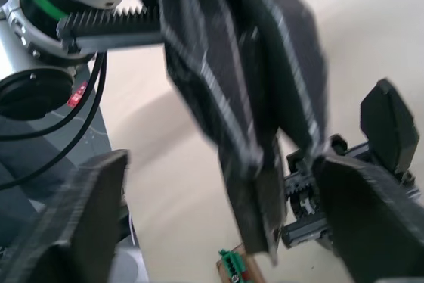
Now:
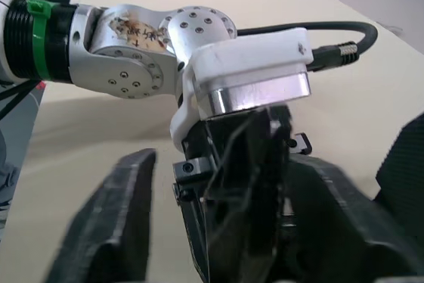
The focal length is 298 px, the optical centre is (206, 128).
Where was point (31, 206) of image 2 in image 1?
[146, 212]
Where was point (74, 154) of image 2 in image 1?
[155, 166]
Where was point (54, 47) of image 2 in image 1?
moved
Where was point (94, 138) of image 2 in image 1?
[163, 149]
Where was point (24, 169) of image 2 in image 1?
[127, 190]
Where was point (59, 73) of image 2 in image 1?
moved
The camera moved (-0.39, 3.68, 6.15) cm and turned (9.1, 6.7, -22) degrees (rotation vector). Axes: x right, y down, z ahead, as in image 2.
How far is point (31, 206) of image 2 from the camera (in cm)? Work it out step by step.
Match in image 1: (146, 212)
Lens distortion: too large to triangulate
Depth by eye ≈ 20.1 cm
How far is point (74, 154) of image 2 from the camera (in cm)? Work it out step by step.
Match in image 1: (155, 166)
Lens distortion: small
Corrected for the turn = (155, 166) rotated by (-9.1, -6.7, 22) degrees = (96, 186)
Shift in y = 186 - 154 = 32 px
Pixels from centre = 186 - 128 = 58 px
Depth = (focal length * move down - pixels from centre * move ahead) / shift = (298 * 3.68 - 58 * 6.15) / 32 = (1096.64 - 356.7) / 32 = 739.94 / 32 = 23.1 cm
